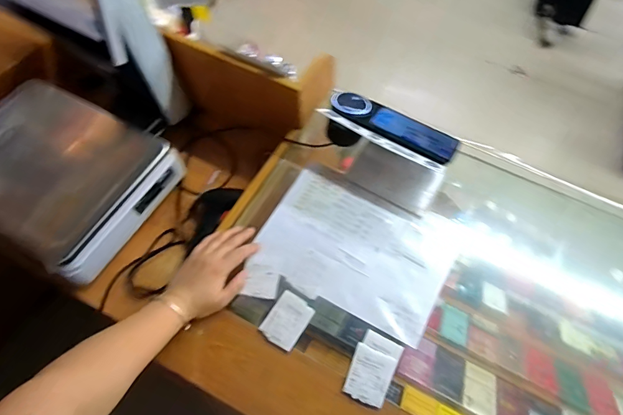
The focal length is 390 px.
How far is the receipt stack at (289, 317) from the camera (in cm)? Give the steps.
Opposite edges: (301, 298), (271, 343)
Real size ≈ 7.9 cm
Size in the image = √((301 − 271)² + (343 − 298)²) = 54 px
Depth = focal length × real size ÷ size in the image = 390 × 7.9 ÷ 54 = 57.1 cm
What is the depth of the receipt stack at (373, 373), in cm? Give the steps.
Opposite edges: (385, 337), (360, 402)
Real size ≈ 9.8 cm
Size in the image = √((385 − 360)² + (402 − 337)²) = 70 px
Depth = focal length × real size ÷ size in the image = 390 × 9.8 ÷ 70 = 54.6 cm
